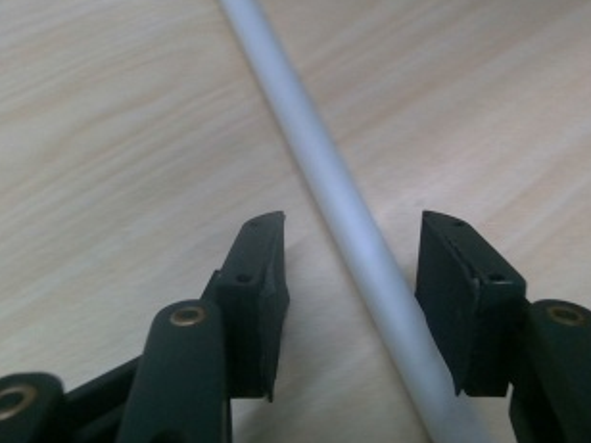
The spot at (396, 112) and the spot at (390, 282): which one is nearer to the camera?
spot at (390, 282)
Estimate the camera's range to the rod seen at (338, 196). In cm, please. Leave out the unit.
12.5
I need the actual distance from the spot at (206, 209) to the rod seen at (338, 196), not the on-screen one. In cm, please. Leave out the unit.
4.0
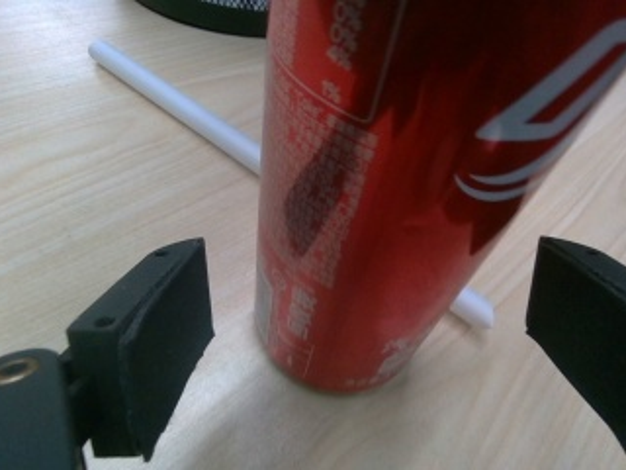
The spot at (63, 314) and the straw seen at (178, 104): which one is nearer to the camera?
spot at (63, 314)
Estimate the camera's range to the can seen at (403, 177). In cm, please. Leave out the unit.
7.1
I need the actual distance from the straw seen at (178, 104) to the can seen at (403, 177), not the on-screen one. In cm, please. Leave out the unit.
16.5
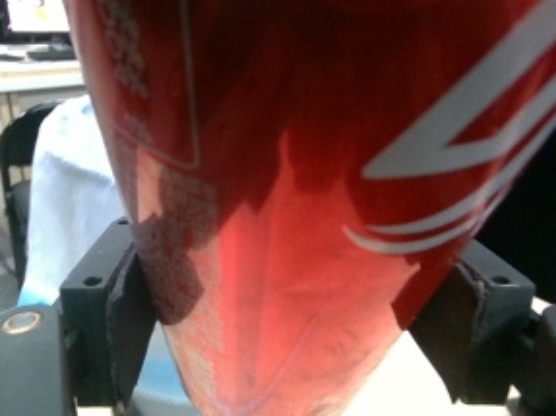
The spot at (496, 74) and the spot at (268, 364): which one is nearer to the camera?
spot at (496, 74)
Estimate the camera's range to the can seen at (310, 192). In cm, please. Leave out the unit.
4.4
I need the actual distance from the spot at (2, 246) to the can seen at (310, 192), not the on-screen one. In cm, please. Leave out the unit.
170.3
